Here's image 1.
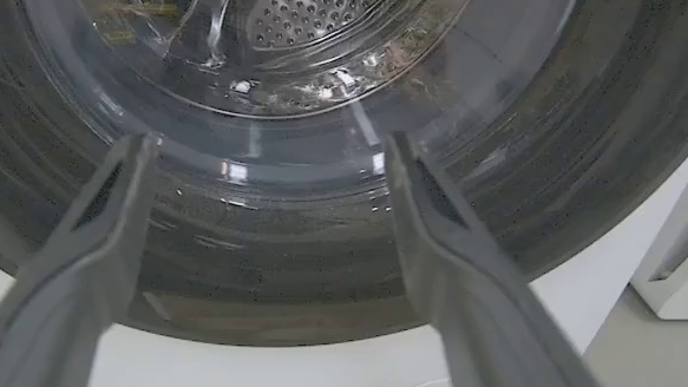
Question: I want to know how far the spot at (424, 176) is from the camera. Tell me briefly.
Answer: 0.093 metres or so.

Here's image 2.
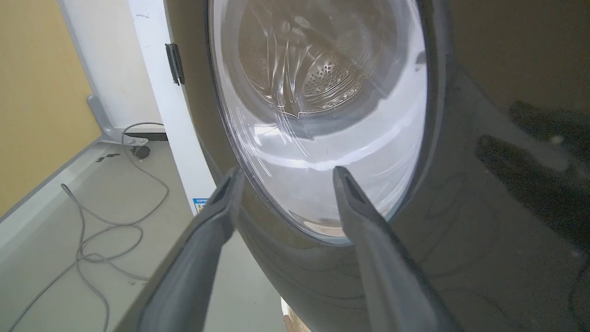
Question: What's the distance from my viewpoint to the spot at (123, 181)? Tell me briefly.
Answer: 0.852 metres.

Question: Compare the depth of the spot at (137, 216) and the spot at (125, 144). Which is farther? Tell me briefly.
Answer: The spot at (125, 144) is deeper.

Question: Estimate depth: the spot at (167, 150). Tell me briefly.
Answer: The depth is 1.025 metres.

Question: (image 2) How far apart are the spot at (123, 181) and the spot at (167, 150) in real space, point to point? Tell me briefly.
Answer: It comes to 0.227 metres.

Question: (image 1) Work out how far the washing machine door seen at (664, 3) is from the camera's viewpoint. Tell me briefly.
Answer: The washing machine door seen at (664, 3) sits about 0.316 metres away.

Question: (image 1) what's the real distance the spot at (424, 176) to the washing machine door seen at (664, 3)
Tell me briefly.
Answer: Estimated: 0.292 metres.

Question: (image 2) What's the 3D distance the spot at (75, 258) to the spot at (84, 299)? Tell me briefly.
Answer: About 0.145 metres apart.

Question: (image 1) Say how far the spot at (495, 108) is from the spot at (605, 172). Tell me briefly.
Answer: I'd say 0.075 metres.

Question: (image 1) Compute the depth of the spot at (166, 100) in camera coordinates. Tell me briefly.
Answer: I'd say 0.359 metres.

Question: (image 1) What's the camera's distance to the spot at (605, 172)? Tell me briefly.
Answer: I'd say 0.370 metres.

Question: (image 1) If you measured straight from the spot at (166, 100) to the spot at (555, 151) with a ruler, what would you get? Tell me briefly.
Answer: 0.244 metres or so.

